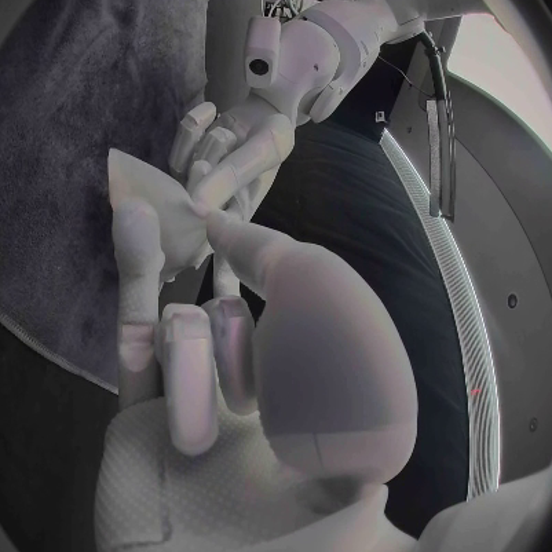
[request] Estimate the camera's range to the point at (287, 186). Report lengths in m. No need to be exact. Tell me briefly.
[reply] That's 1.3 m.
[request] How far is the point at (339, 145) from me, looking through this camera? Report lengths in m. No need to be exact. Tell me briefly.
[reply] Estimated at 1.8 m.
[request] Does the point at (340, 160) appear closer to the camera than the point at (292, 200) in this picture? Return a boolean.
[reply] false
[request] Which is further off, the point at (395, 218) or the point at (94, 229)? Tell me briefly.
[reply] The point at (395, 218) is the more distant one.
